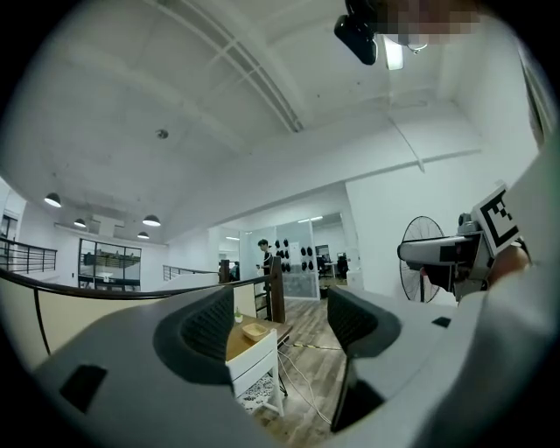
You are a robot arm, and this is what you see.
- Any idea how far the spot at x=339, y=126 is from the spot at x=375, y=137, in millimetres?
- 609mm
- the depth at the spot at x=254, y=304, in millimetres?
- 1309mm
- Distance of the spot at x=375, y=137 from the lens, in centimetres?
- 144.0cm
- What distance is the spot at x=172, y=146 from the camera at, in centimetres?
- 212.8cm
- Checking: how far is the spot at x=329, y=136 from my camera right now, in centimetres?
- 181.1cm
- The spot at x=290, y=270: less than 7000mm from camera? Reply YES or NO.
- YES
